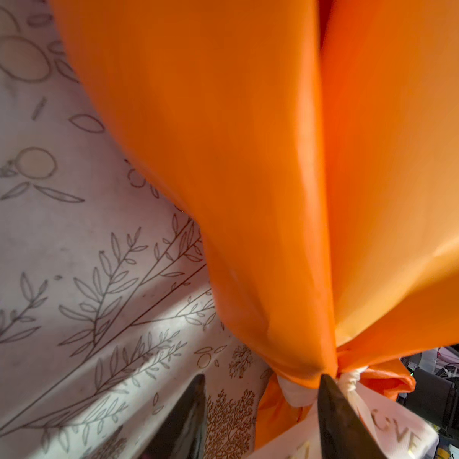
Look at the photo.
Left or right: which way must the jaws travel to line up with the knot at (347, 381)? right
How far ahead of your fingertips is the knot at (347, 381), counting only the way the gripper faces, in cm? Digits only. 0.5
